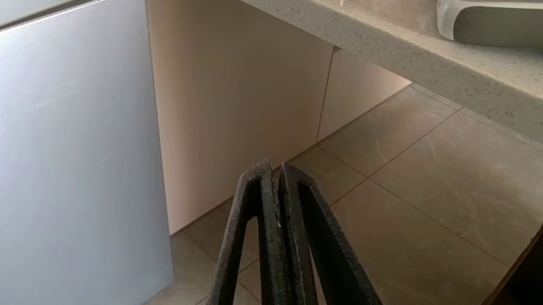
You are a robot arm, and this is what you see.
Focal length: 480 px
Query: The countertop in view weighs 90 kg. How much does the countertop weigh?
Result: 90 kg
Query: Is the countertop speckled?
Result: Yes, it is.
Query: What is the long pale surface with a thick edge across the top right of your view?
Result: A countertop
Query: Calculate the distance from the tiled floor at pixel (412, 206) to point (314, 69). I need it in meters. Answer in JSON.
Result: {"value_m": 0.54}
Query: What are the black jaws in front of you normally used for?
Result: They are used for gripping and picking up objects.
